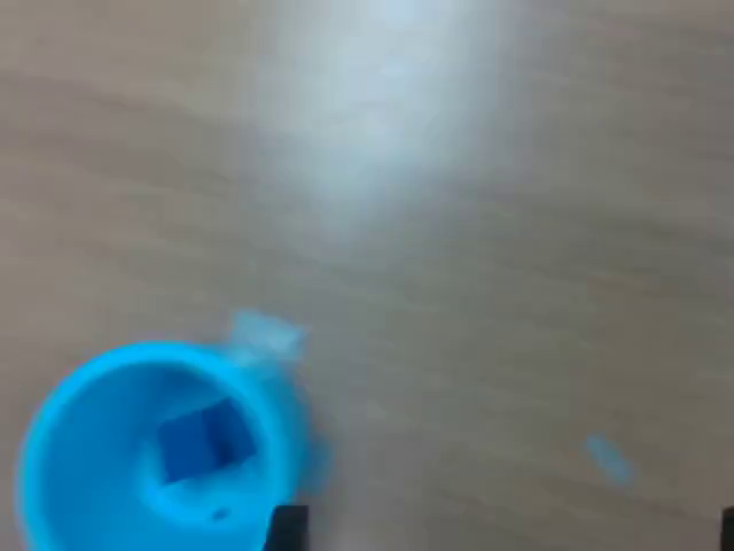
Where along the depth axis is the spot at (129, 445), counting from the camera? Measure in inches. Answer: Approximately 12.1 inches.
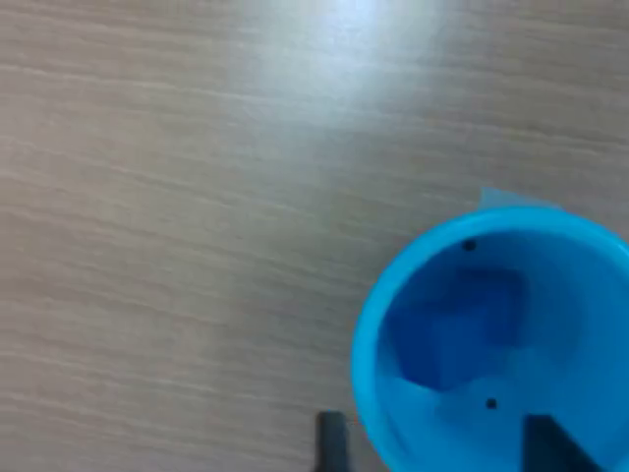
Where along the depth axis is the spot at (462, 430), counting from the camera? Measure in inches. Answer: Approximately 9.6 inches.
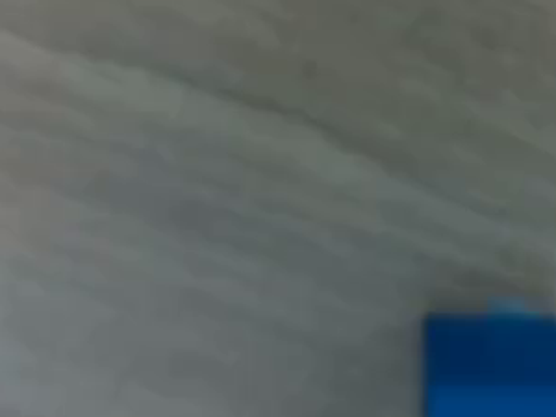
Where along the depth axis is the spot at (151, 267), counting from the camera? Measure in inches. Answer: Approximately 8.6 inches.
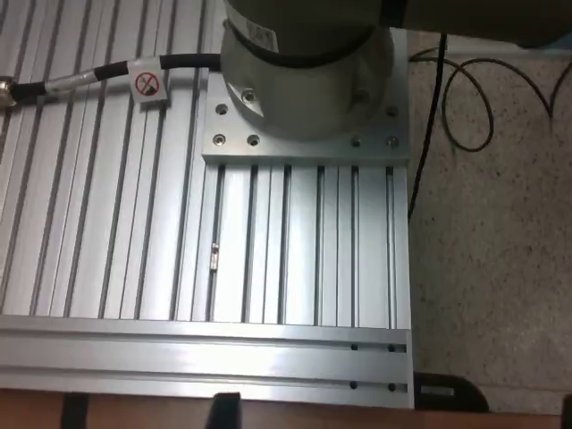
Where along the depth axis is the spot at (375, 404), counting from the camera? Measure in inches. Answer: Approximately 16.7 inches.
